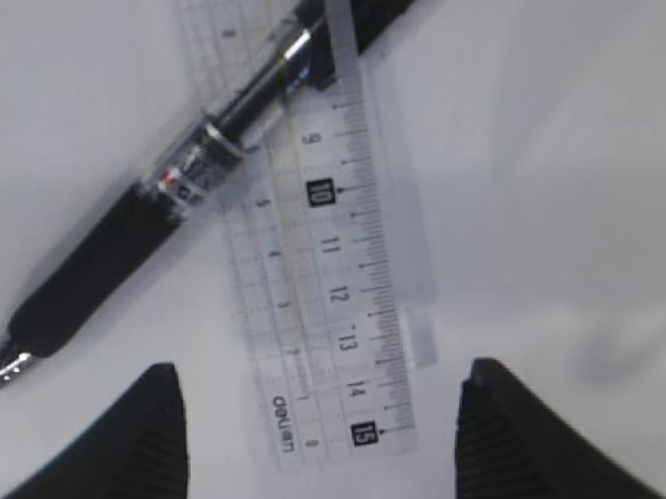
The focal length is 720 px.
> Could you work out how far sideways the hand must move to line up with the pen at (244, 124), in meters?
left 0.013
> Is the fingertip distance to the ruler at (316, 186) shorter than 0.071 m? Write 1 for yes and 0 for no.
1
> What's the along-axis gap between the gripper tips and the pen at (244, 124), in meters?
0.028
